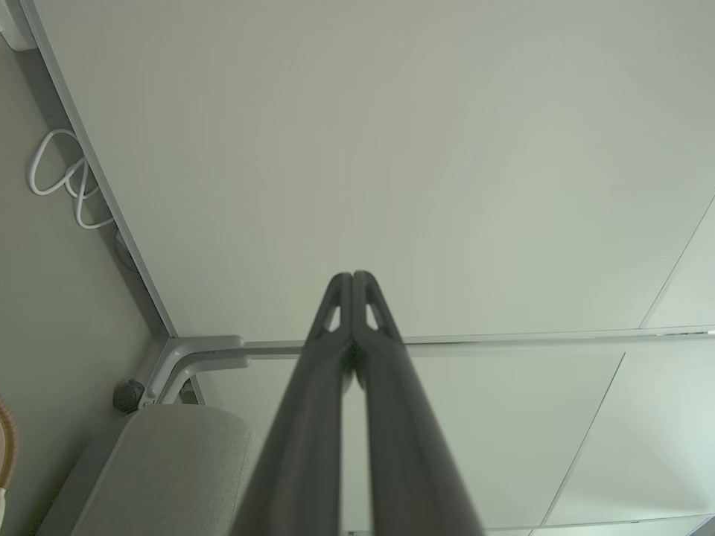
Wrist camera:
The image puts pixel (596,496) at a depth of 138.3 cm.
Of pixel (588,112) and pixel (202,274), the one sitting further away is pixel (202,274).
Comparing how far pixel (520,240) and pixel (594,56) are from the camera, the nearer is pixel (594,56).
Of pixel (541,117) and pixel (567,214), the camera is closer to pixel (541,117).
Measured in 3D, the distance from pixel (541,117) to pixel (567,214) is 21.5 cm.
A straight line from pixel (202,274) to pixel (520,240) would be 69.0 cm long.
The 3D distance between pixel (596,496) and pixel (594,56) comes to 157.8 cm.
